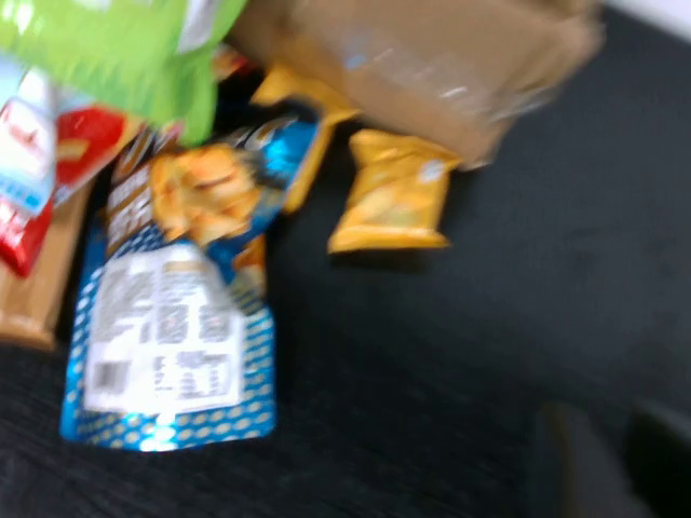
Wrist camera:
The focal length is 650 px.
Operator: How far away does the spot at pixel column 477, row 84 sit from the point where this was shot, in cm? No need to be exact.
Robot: Its depth is about 33 centimeters.
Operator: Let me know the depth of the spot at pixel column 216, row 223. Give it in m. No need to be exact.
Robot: It's 0.39 meters away.
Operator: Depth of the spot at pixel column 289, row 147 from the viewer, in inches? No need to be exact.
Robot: That's 16 inches.
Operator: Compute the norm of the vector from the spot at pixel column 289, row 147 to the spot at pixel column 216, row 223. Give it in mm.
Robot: Around 69 millimeters, point to point.
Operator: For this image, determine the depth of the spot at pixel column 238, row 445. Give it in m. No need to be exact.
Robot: It's roughly 0.40 meters from the lens.
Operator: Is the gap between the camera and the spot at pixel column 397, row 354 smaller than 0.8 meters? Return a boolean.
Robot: True
